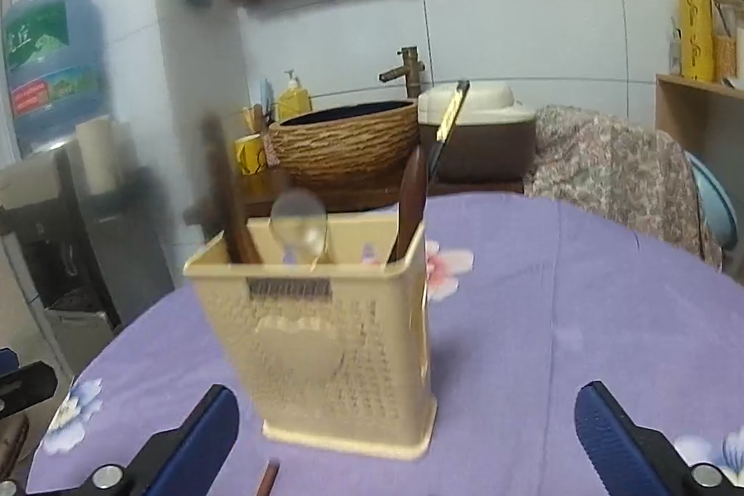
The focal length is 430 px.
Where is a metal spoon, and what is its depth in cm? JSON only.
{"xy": [299, 218], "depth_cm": 26.7}
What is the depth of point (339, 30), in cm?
110.5
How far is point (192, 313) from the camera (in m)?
0.48
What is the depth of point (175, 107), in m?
0.88
